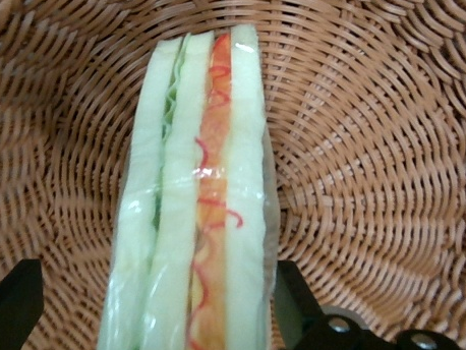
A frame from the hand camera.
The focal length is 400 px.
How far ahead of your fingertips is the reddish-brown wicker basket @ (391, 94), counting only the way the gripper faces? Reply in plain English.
About 0.031 m, forward only.

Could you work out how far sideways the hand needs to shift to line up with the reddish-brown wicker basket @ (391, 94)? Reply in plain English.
It's 0.106 m to the right.

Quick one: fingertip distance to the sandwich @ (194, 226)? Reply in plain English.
roughly 0.044 m

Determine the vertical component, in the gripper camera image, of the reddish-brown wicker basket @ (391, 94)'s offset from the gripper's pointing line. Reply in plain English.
Just 0.069 m up.

